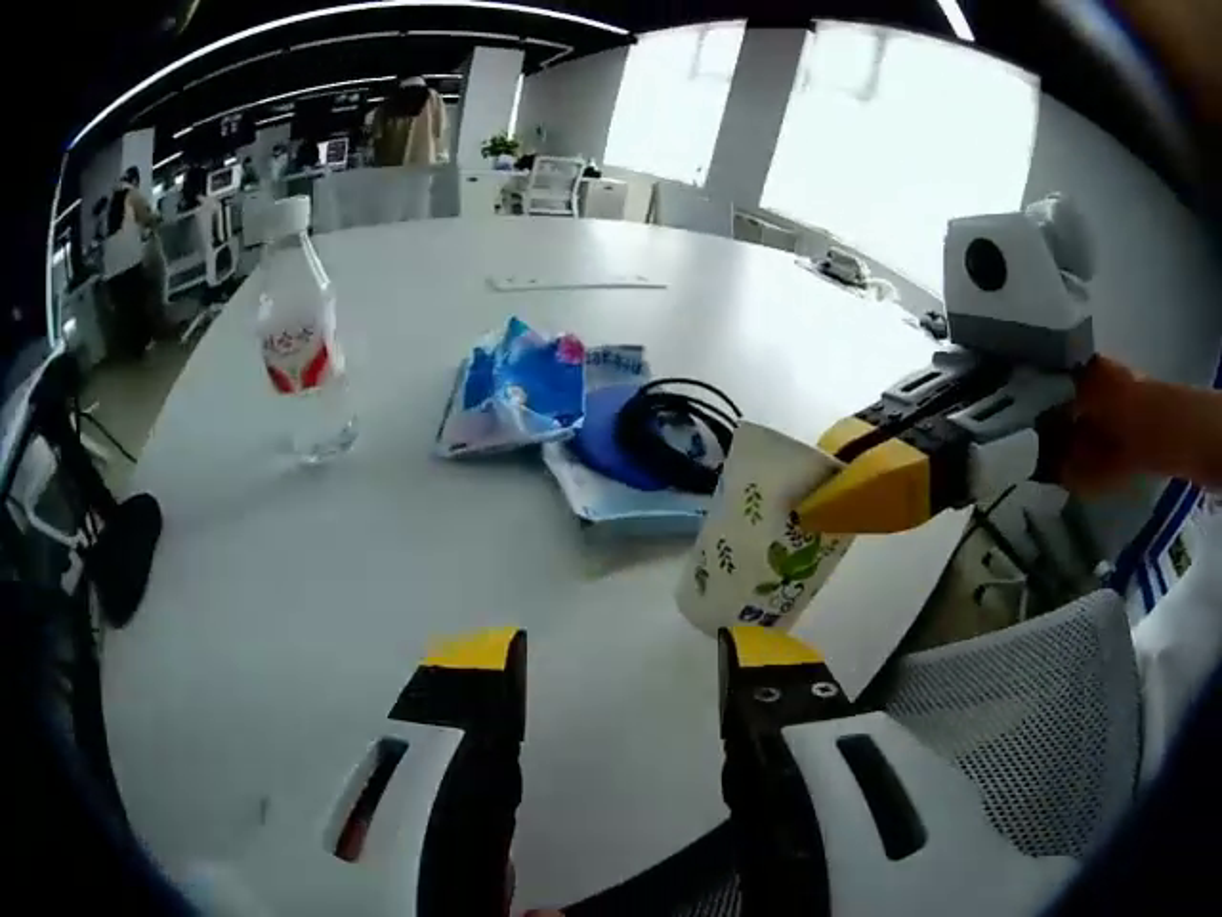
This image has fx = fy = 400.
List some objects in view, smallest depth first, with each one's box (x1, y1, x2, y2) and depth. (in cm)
- clear plastic bottle: [258, 197, 357, 464], 16.9 cm
- blue round object: [567, 384, 666, 491], 27.4 cm
- blue snack package: [435, 317, 584, 457], 28.8 cm
- coiled black cable: [615, 378, 743, 495], 28.8 cm
- white office chair: [313, 166, 433, 233], 77.1 cm
- white office chair: [647, 181, 733, 239], 142.3 cm
- green potted plant: [481, 132, 521, 170], 264.9 cm
- white office chair: [506, 157, 584, 218], 272.4 cm

